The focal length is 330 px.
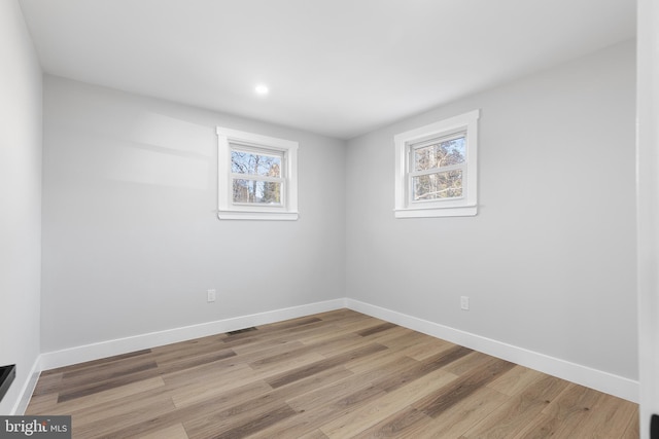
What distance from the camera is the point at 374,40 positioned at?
2.20 m

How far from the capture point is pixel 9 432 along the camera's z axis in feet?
3.42

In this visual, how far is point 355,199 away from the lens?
4301 mm

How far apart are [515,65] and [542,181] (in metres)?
0.91

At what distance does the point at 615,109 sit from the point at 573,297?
1.34 metres

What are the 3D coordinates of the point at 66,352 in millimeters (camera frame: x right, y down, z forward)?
(-2115, 1068, 2617)

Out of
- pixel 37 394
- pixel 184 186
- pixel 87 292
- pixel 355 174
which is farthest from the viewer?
pixel 355 174

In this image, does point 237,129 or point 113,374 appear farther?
point 237,129

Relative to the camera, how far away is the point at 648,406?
32 cm

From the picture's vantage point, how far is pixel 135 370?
2533mm

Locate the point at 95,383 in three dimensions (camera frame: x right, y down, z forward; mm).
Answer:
(-1673, 1176, 2324)

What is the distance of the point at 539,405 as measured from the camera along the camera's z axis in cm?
206

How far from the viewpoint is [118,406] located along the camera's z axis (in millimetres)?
2049

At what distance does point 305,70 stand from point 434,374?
256 centimetres

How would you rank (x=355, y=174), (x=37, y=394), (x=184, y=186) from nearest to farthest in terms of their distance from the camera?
(x=37, y=394) < (x=184, y=186) < (x=355, y=174)

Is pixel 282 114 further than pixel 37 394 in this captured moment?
Yes

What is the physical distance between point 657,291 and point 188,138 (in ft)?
11.5

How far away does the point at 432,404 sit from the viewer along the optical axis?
2076 mm

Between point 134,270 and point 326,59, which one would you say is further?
point 134,270

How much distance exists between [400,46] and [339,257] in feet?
9.06

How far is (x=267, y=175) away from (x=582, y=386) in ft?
11.2

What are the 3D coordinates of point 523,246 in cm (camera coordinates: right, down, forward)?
(157, 22, 263)

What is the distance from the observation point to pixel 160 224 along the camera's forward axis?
3057 millimetres
